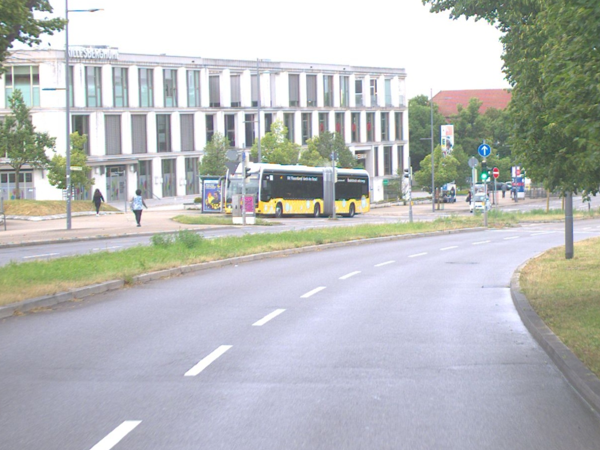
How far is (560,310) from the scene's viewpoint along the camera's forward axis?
21.9 meters

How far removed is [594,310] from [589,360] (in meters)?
6.39

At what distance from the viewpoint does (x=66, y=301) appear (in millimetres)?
24127

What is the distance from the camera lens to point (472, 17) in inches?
863

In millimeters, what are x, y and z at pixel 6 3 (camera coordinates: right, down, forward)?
(-3785, -2839, 22154)

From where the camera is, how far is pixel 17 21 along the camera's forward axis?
72.2 ft

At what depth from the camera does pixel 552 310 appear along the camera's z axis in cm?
2193

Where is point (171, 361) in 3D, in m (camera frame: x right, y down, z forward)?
(-1.22, 1.30, 16.29)

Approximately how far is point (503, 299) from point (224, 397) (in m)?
13.4

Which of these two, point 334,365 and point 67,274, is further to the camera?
point 67,274

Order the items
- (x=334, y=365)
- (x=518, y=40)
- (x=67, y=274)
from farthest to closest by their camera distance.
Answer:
(x=67, y=274) > (x=518, y=40) > (x=334, y=365)

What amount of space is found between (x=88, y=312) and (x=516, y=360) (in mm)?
8108

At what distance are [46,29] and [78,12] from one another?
20.0 inches

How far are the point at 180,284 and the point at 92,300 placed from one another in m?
4.57

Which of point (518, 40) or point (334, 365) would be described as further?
point (518, 40)

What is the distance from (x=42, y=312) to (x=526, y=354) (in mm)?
7753

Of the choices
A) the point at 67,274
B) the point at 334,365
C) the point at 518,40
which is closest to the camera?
the point at 334,365

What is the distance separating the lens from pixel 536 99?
20.9m

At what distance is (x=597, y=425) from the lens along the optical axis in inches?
462

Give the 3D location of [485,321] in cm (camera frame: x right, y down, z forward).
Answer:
(238, 122, 2169)

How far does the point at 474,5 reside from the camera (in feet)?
71.2

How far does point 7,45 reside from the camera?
979 inches
